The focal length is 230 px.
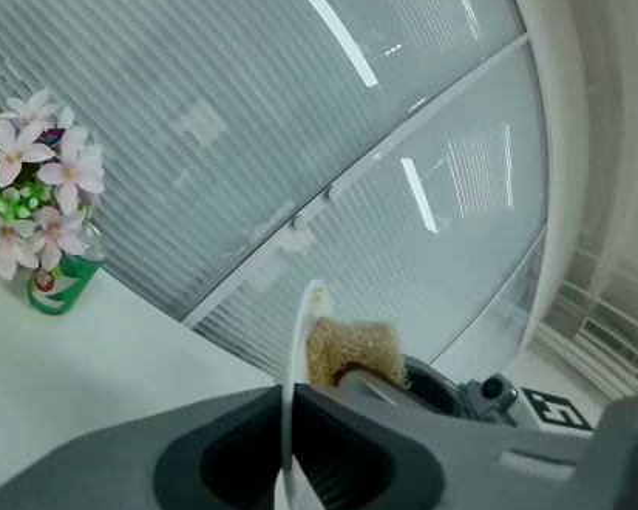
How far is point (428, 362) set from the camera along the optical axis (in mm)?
1090

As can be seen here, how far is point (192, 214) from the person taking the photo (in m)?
0.406

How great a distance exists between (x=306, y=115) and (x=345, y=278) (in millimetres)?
400

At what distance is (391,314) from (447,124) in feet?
1.990

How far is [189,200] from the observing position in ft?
1.296

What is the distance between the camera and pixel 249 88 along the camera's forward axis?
14.45 inches

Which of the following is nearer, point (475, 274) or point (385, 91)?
point (385, 91)

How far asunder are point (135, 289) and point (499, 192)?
1.226 m

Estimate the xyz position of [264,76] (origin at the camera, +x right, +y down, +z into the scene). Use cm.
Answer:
(-9.1, -33.3, 36.9)

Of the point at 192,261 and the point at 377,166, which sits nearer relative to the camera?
the point at 192,261

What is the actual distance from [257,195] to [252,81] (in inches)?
8.58

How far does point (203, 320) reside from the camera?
477 millimetres

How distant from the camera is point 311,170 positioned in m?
0.478

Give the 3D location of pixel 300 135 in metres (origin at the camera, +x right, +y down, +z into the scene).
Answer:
(-0.033, -0.241, 0.441)

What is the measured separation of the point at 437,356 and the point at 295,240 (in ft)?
3.495

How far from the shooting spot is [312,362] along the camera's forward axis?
5.02 inches

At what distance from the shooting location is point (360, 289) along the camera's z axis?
657 mm

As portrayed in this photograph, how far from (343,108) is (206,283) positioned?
477 millimetres

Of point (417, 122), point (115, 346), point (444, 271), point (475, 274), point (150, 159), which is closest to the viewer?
point (115, 346)

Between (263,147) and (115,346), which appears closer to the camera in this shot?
(115,346)

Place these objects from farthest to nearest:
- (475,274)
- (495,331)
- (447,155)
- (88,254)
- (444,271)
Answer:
(495,331) > (475,274) > (444,271) > (447,155) > (88,254)

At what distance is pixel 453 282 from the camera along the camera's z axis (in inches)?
34.45

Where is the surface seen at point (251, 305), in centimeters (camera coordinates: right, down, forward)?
(-15.9, 11.8, 52.0)
